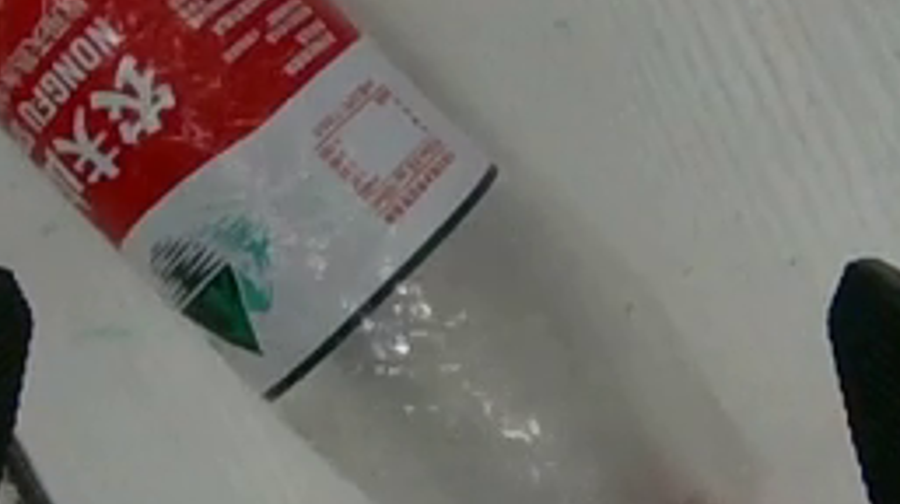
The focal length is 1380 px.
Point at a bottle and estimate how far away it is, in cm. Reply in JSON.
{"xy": [299, 201], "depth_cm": 23.5}
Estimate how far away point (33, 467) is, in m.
0.30
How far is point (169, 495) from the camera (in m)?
0.30
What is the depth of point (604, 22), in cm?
29.3
